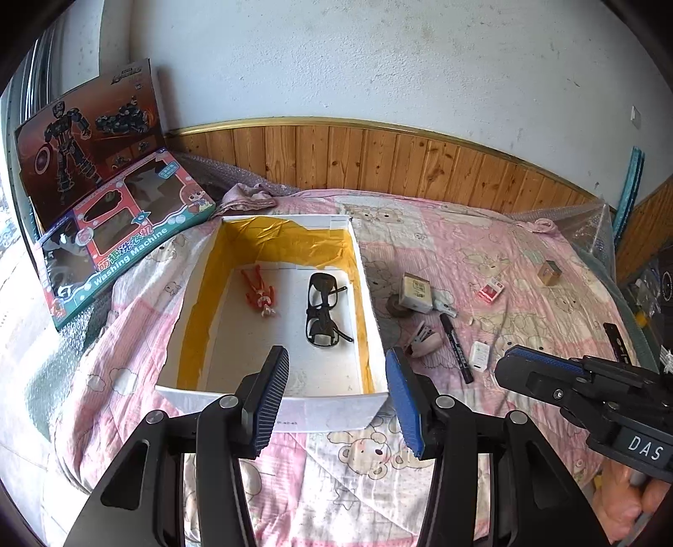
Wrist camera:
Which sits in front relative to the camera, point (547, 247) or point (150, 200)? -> point (150, 200)
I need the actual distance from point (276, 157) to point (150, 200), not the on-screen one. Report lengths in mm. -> 369
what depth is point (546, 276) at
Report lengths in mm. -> 518
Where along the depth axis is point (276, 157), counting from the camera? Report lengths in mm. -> 666
